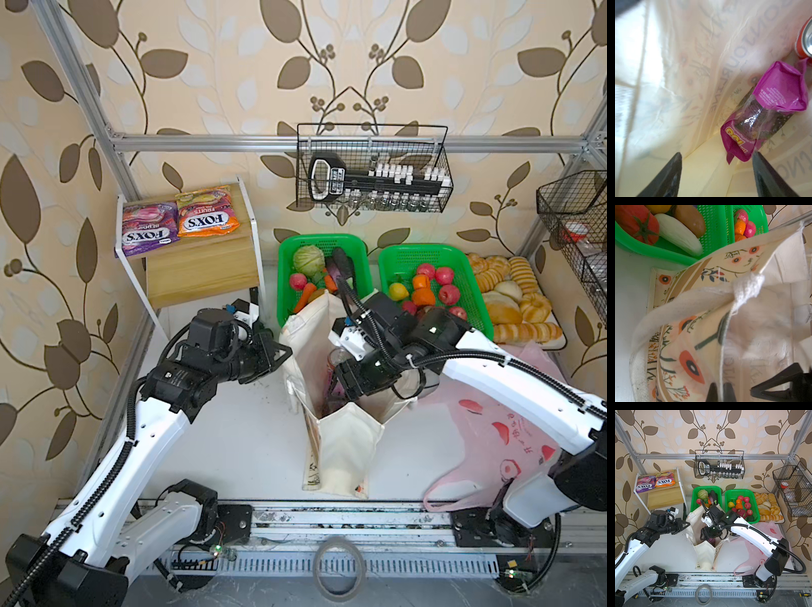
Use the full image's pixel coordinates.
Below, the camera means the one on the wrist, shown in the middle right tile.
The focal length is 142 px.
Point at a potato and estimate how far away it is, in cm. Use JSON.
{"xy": [690, 218], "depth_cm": 33.3}
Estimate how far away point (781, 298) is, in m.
0.262
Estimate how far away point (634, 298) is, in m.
0.280
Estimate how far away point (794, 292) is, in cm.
24.9
